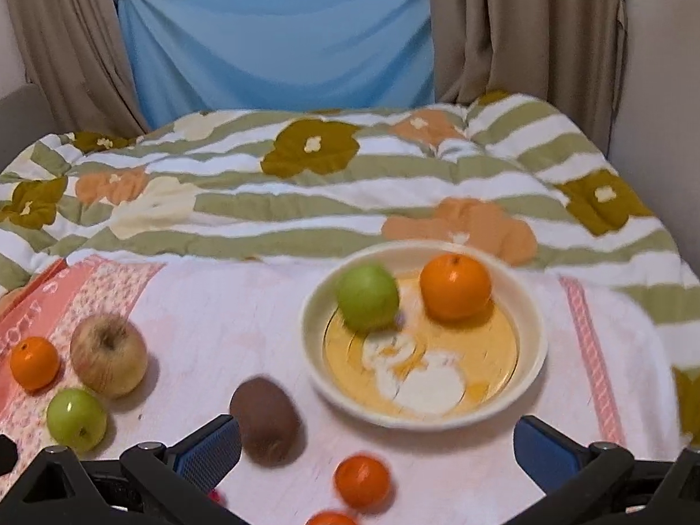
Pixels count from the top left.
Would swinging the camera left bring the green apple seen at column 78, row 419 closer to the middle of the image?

yes

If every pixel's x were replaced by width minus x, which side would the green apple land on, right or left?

right

